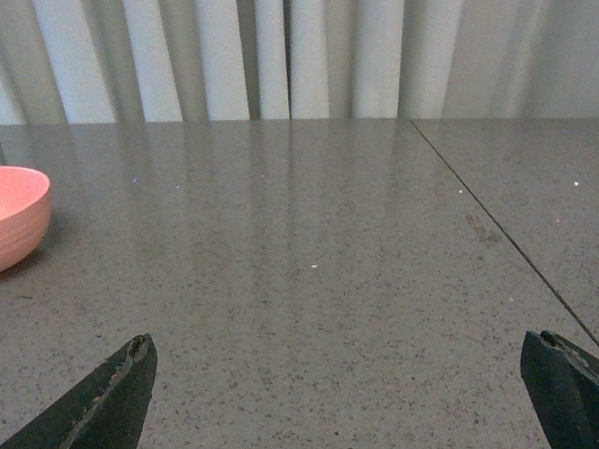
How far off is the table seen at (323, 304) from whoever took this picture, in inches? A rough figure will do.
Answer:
About 12 in
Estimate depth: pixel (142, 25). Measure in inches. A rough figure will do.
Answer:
About 26 in
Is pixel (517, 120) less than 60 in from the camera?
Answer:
Yes
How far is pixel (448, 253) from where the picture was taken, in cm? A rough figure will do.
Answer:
About 37 cm
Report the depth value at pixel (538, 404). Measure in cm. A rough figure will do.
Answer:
About 9 cm
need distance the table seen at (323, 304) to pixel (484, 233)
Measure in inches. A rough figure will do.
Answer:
About 7 in
